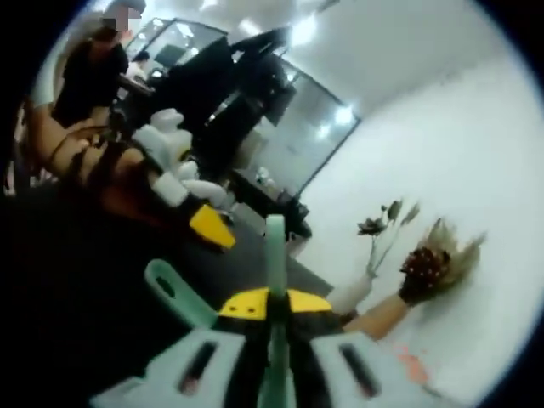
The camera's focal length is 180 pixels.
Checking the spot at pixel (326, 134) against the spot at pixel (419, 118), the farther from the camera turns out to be the spot at pixel (326, 134).
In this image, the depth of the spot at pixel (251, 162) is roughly 2210 mm.
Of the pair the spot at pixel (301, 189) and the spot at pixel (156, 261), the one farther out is the spot at pixel (301, 189).
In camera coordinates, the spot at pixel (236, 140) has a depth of 920 mm.
